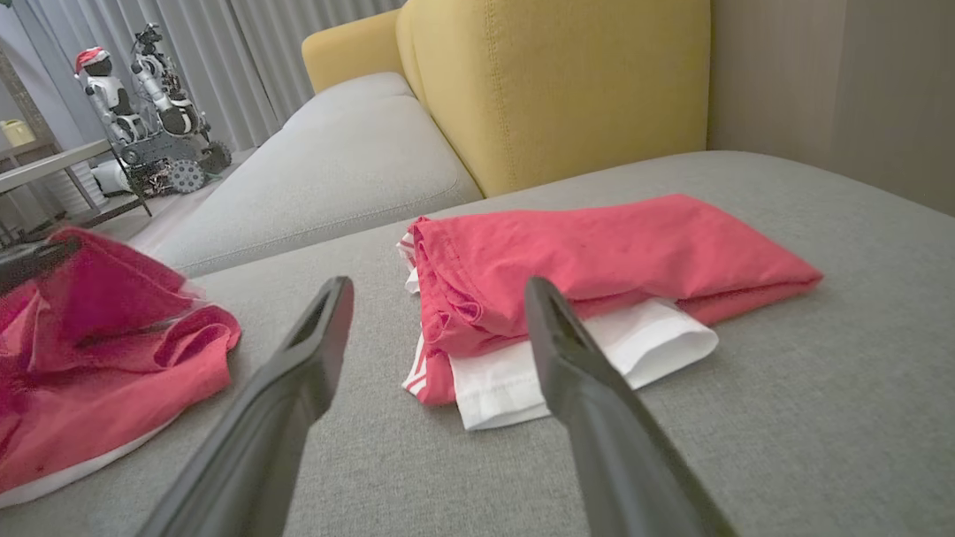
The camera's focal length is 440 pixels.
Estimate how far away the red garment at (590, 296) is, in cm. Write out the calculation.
True size ≈ 22.4 cm
Opposite edges: (421, 312), (821, 275)
Size in the image = √((821 - 421)² + (312 - 275)²) = 402 px
Depth = focal length · true size / size in the image = 440 · 22.4 / 402 = 24.5 cm
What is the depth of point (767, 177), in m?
0.383
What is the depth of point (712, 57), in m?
0.567
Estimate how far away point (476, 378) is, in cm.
22.6
